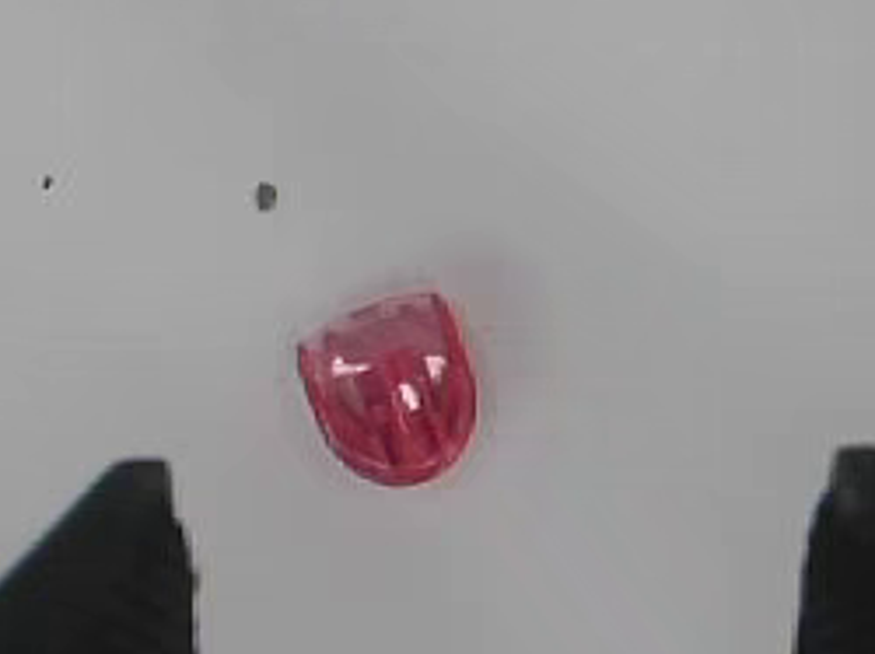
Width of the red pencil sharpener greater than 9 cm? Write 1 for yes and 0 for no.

0

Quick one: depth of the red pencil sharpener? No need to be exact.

38 cm.

